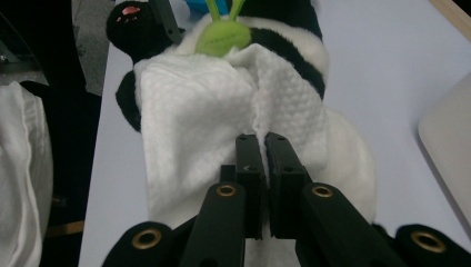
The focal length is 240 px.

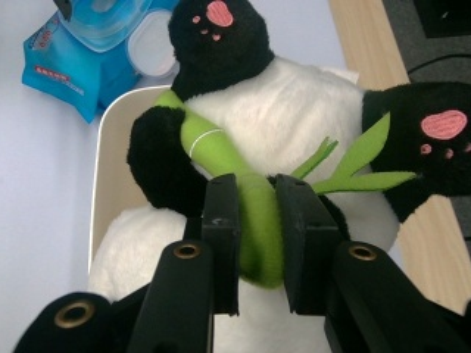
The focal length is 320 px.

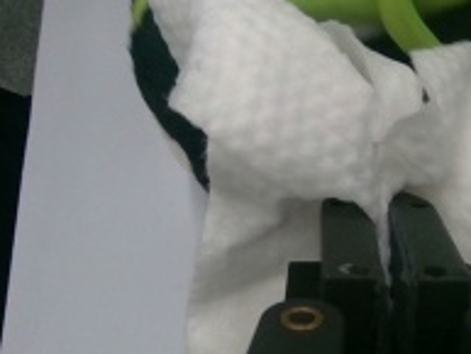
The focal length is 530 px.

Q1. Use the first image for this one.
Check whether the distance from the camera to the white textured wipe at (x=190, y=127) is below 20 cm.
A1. yes

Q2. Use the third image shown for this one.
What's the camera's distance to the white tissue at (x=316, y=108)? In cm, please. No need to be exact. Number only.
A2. 9

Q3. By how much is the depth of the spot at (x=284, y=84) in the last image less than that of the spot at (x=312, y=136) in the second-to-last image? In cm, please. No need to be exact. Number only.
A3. 6

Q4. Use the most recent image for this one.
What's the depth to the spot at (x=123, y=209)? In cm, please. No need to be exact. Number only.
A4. 22

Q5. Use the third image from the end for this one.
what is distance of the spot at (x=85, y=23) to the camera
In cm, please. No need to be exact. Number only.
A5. 135

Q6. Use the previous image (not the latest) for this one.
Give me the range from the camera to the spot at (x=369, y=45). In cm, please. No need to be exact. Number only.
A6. 48

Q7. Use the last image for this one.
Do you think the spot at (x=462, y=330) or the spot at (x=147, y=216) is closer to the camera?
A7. spot at (x=462, y=330)

